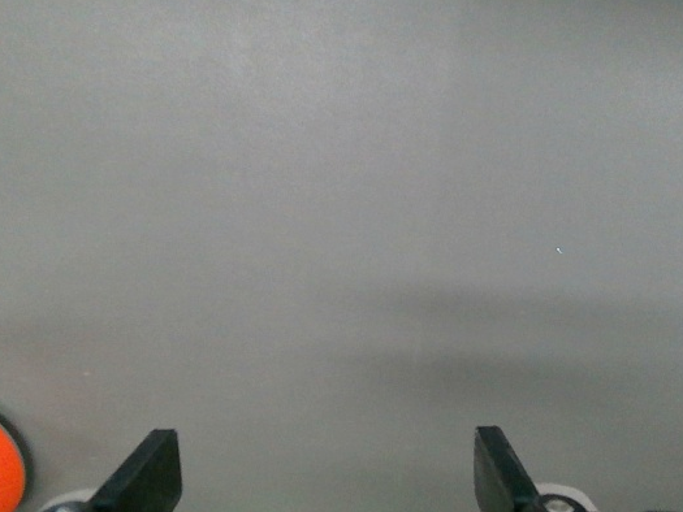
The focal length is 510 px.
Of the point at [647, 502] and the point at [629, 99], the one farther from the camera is the point at [647, 502].
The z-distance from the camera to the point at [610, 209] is 516mm.
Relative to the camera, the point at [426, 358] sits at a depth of 559mm.
